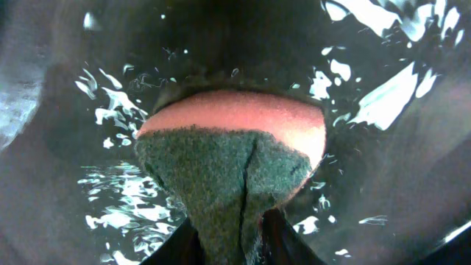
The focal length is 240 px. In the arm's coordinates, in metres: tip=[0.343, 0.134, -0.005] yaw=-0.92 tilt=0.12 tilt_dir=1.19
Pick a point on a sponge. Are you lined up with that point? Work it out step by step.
Sponge: at (235, 159)
Spot straight below the gripper: (233, 217)
Offset right in the picture ~ 0.001 m
Offset up in the picture ~ 0.034 m
Picture right, in the arm's axes = (cos(yaw), sin(yaw)) = (cos(-0.92), sin(-0.92)) = (0.606, -0.796)
Picture up, in the arm's axes = (-sin(yaw), cos(yaw)) = (0.796, 0.606)
Move = offset right * picture right + offset up * picture up = 0.001 * (0.606, -0.796) + 0.034 * (0.796, 0.606) = (0.028, 0.020) m
Goal = tip + move = (0.343, 0.134) + (0.028, 0.020) = (0.371, 0.154) m
Length of the move = sqrt(0.028**2 + 0.020**2) = 0.034 m
Lined up (within 0.02 m)? 0.034 >= 0.02, so no
